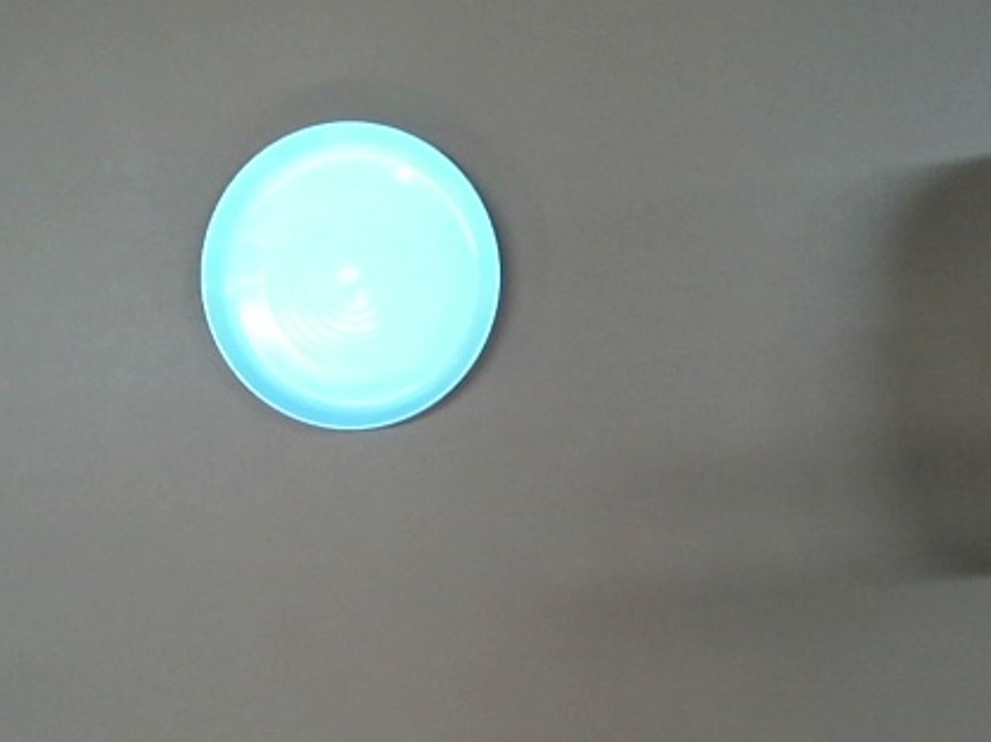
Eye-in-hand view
What distance separates the light blue plate from the camera? Answer in a sentence. The distance between the camera and the light blue plate comes out to 22.7 inches.
How wide should I open the fingers to get around the light blue plate? Tell me briefly. Measured across, the light blue plate comes to 7.2 inches.
